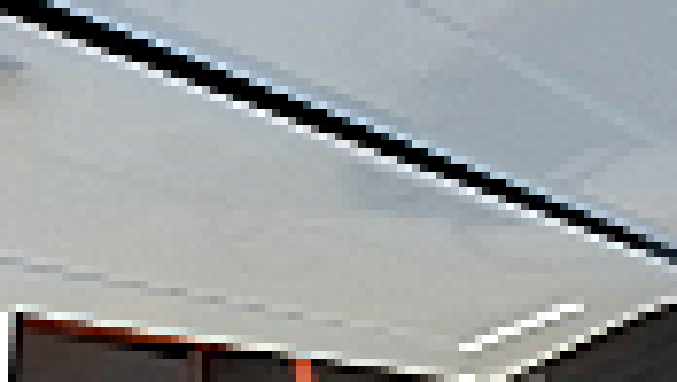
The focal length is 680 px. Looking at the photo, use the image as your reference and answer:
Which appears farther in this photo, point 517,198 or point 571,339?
point 571,339

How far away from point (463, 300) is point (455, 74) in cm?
37.0

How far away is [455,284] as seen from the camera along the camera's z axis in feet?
2.548

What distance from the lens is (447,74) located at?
0.514 meters

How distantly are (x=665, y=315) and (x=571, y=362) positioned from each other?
15.5 cm

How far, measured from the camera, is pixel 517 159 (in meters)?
0.617

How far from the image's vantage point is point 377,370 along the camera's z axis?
1355mm

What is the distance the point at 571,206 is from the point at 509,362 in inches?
15.88

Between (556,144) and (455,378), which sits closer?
(556,144)

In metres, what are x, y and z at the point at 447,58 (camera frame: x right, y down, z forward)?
(0.077, -0.094, 0.500)

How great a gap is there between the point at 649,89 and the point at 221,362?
150.5 centimetres

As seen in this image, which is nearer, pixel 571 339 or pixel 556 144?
pixel 556 144

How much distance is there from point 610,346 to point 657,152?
447 millimetres

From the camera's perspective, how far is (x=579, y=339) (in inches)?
38.58

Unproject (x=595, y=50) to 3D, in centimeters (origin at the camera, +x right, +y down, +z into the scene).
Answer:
(18.7, -10.2, 52.0)

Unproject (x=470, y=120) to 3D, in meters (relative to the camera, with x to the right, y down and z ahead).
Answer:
(0.106, -0.056, 0.562)

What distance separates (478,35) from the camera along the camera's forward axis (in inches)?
19.14

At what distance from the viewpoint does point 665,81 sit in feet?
1.847

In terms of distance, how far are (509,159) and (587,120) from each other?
70 millimetres

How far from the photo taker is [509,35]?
0.491m

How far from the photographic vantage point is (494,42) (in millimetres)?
496
